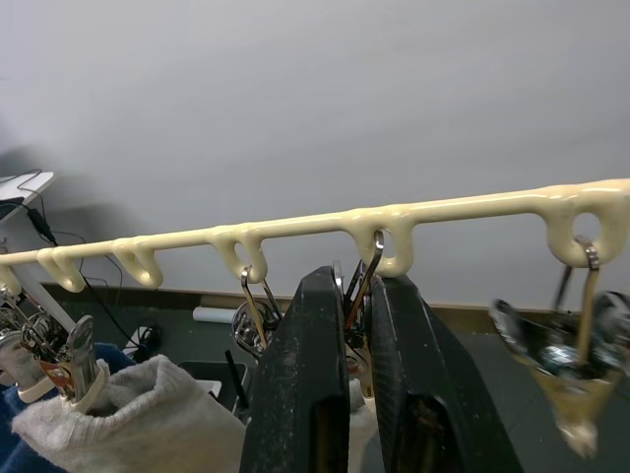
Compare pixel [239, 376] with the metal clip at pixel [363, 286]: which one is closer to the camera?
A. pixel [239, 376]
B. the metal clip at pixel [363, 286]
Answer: B.
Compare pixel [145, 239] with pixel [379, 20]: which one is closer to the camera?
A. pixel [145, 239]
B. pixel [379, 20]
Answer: A.
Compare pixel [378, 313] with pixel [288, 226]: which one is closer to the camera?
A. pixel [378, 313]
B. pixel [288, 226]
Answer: A.
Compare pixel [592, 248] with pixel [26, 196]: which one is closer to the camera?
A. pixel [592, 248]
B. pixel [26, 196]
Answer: A.
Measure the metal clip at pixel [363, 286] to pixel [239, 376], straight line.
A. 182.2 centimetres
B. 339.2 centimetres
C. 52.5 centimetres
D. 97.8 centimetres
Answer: D.
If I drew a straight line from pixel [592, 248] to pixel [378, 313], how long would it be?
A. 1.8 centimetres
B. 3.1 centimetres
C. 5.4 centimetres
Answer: C.
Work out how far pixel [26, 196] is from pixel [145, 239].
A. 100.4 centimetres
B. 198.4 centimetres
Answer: A.
